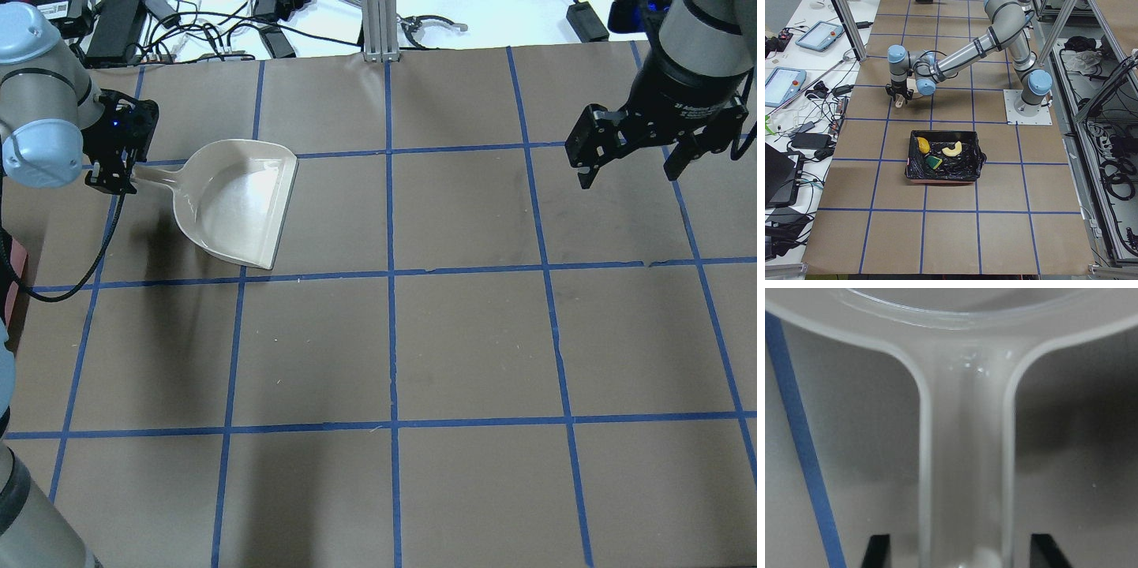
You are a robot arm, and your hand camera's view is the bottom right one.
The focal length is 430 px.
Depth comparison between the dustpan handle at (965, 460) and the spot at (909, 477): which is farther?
the spot at (909, 477)
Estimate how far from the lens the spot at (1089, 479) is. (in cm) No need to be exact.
21 cm
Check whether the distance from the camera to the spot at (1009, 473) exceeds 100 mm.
yes
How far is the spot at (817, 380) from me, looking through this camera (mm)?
202 mm
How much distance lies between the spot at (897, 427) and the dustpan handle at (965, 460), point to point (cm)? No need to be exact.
5 cm
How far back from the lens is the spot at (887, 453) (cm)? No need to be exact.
21 cm
